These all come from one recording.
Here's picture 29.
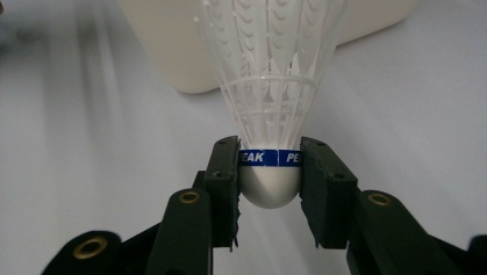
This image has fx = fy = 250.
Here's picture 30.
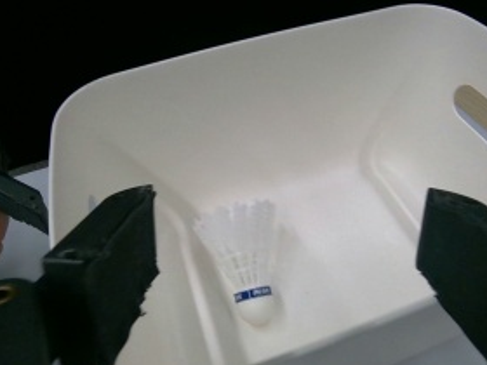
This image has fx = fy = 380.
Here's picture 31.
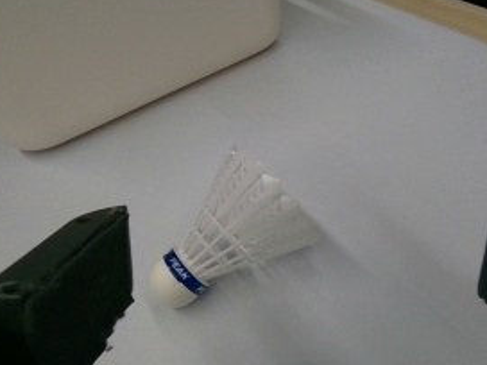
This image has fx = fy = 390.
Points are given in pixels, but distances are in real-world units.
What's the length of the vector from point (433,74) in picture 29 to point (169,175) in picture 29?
22.6 centimetres

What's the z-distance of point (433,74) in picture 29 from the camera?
20.7 centimetres, roughly.

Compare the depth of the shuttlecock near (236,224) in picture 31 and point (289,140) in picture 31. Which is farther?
It's point (289,140) in picture 31.

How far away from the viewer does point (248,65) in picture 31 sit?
Looks like 32.6 centimetres.

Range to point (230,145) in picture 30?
Approximately 29.2 centimetres.

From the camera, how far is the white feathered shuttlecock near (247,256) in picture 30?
About 28.9 centimetres from the camera.

